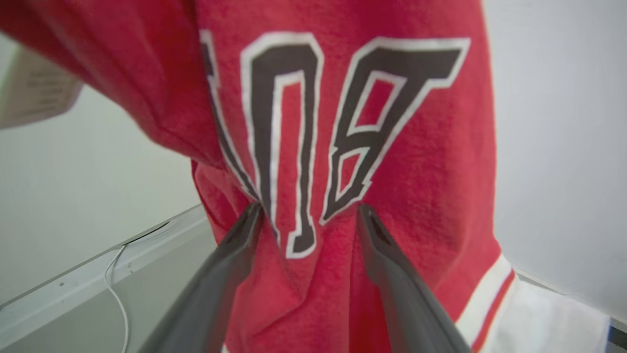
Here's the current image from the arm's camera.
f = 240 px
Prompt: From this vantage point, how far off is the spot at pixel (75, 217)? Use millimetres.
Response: 513 millimetres

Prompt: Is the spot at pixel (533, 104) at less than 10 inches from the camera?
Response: Nope

